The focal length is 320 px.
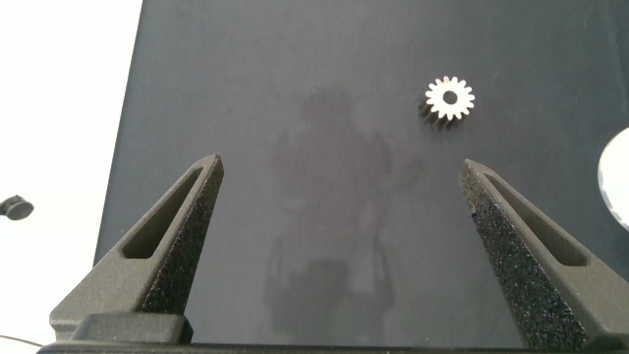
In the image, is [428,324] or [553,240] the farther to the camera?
[428,324]

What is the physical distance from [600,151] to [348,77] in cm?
29.0

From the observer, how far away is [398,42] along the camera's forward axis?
38.9cm

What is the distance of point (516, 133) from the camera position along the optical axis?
1.167ft

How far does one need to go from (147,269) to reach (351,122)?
315mm

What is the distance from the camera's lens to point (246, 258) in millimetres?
335

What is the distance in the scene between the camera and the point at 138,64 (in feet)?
1.294

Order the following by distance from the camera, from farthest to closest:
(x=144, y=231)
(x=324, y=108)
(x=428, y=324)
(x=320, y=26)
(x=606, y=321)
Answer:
(x=320, y=26)
(x=324, y=108)
(x=428, y=324)
(x=144, y=231)
(x=606, y=321)

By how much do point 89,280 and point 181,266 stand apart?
20 mm

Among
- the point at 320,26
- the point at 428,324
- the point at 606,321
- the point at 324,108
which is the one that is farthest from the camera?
the point at 320,26

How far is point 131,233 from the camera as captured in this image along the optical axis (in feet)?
0.280

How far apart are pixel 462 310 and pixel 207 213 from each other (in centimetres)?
30.1

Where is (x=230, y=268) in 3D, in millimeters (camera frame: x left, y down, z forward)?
(88, 97, 333)

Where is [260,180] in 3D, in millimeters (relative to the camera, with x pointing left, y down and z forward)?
(59, 4, 354)

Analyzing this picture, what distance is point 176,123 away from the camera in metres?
0.373

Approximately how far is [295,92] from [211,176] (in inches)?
11.22

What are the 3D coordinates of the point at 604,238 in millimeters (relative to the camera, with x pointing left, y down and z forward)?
(-299, 64, 325)

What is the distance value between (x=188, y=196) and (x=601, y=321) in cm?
10.6

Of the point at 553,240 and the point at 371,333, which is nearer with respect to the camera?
the point at 553,240

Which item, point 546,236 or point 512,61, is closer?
point 546,236

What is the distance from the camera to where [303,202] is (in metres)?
0.347

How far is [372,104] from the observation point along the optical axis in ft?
1.215

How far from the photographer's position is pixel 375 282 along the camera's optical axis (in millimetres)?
325
